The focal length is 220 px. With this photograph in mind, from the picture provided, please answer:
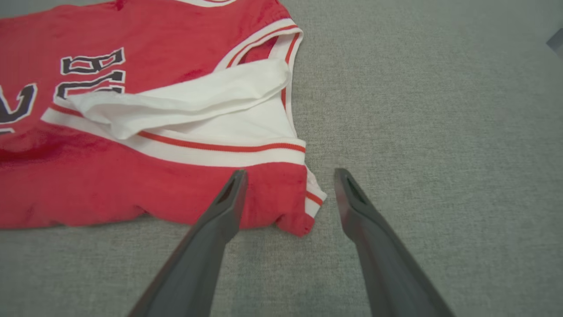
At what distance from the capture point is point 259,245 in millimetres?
126

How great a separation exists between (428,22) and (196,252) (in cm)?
29.2

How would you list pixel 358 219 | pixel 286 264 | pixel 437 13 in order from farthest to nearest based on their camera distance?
pixel 437 13 > pixel 286 264 > pixel 358 219

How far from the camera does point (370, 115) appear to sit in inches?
6.40

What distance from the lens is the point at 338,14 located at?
220 millimetres

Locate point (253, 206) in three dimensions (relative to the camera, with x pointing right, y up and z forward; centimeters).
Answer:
(-1.6, -2.8, 12.5)

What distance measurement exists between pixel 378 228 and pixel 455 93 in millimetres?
169

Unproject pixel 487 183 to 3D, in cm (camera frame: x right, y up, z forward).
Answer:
(14.0, -1.8, 14.1)

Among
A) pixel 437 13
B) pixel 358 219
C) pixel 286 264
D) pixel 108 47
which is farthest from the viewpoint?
pixel 437 13

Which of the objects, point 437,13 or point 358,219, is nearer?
point 358,219

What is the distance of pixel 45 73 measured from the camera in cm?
17.5

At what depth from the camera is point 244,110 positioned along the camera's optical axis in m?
0.15

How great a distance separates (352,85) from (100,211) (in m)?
0.20

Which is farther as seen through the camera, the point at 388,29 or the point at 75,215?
the point at 388,29

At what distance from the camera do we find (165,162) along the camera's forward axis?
0.14 metres

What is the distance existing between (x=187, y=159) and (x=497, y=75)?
0.893 feet

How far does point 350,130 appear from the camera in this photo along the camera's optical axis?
0.514ft

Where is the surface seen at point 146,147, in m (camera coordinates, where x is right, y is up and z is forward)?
(-0.089, 0.006, 0.143)

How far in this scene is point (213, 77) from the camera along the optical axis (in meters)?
0.16

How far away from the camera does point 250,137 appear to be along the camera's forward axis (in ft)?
0.47

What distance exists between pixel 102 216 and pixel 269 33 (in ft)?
0.60

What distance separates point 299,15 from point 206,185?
0.637 feet

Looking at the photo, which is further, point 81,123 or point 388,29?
point 388,29
